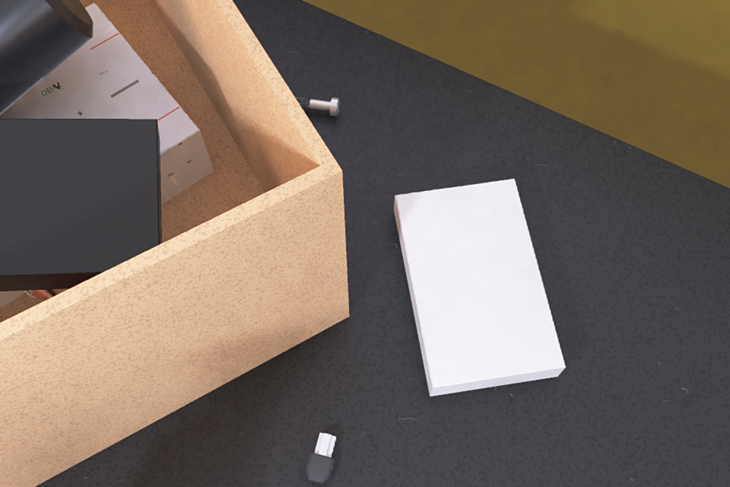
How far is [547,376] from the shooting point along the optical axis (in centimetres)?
56.7

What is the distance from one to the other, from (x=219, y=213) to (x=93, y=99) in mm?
129

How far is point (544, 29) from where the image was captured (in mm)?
944

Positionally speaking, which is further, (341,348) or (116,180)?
(341,348)

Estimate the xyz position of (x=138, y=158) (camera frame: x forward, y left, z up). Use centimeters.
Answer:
(49.5, 14.4, 5.4)

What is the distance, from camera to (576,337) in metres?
0.586

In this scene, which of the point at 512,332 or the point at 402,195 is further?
the point at 402,195

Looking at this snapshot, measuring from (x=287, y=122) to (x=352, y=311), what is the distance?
21.4cm

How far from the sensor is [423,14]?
3.382 feet

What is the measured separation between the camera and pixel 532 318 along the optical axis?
564 mm

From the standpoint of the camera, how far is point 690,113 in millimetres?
938

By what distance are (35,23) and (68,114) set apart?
95 mm

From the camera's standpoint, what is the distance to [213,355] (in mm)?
512

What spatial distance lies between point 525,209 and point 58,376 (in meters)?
0.376

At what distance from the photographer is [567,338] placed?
0.586 metres

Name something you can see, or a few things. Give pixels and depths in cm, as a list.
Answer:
- box (476, 288): 57.4 cm

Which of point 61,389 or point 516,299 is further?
point 516,299

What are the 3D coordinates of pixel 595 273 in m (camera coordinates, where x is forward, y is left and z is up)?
(0.608, -0.179, -0.023)
